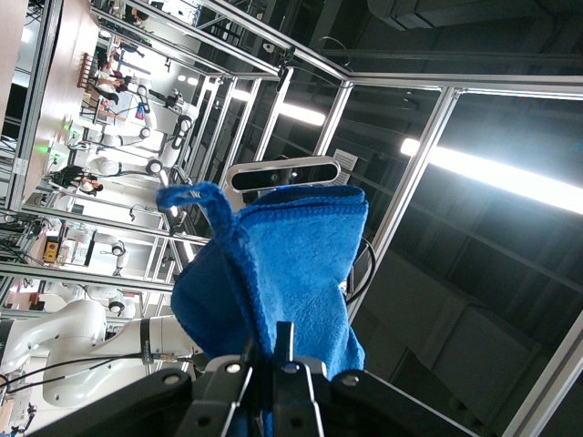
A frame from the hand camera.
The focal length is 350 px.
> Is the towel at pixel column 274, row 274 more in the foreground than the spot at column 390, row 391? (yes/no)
No.
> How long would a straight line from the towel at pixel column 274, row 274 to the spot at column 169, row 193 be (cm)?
6.2 cm.
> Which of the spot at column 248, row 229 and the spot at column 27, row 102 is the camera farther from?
The spot at column 27, row 102.
